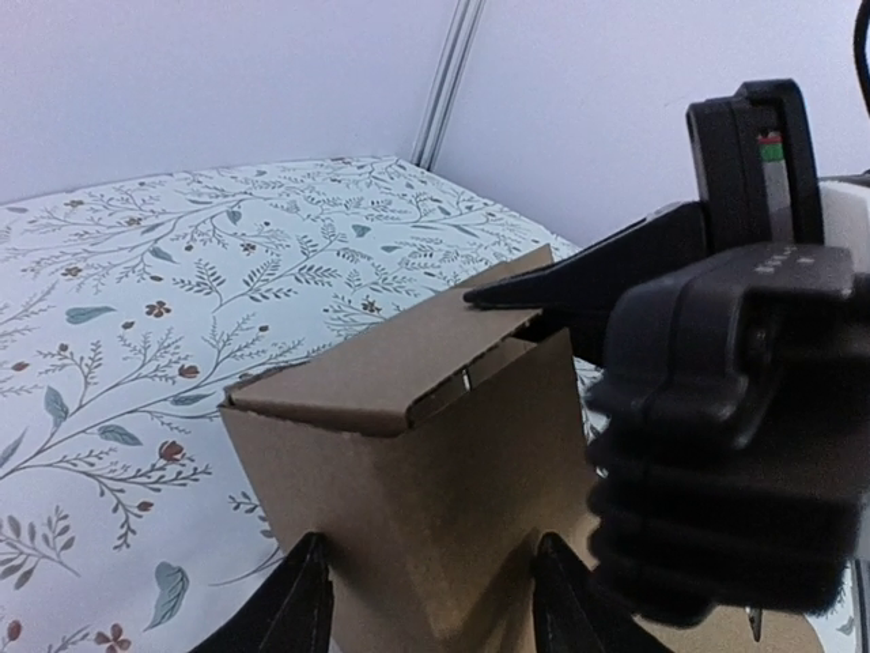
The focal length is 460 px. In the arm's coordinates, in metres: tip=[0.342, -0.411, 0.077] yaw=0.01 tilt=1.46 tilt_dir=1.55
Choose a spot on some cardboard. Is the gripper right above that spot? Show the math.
Cardboard: pixel (424, 442)
Spot straight below the gripper: (432, 558)
Error right in the image ≈ -0.011 m
Error up in the image ≈ 0.003 m
Image right, in the arm's axes = (cos(yaw), sin(yaw)) = (cos(0.01), sin(0.01)) = (1.000, 0.010)
Image up, in the arm's axes = (-sin(yaw), cos(yaw)) = (-0.010, 1.000)
Move = error right · image right + error up · image up = -0.011 · (1.000, 0.010) + 0.003 · (-0.010, 1.000) = (-0.011, 0.003) m
New position = tip + move = (0.342, -0.411) + (-0.011, 0.003) = (0.331, -0.408) m
Length of the move = √((-0.011)² + 0.003²) = 0.011 m
Lined up (within 0.02 m)? 0.011 < 0.02, so yes
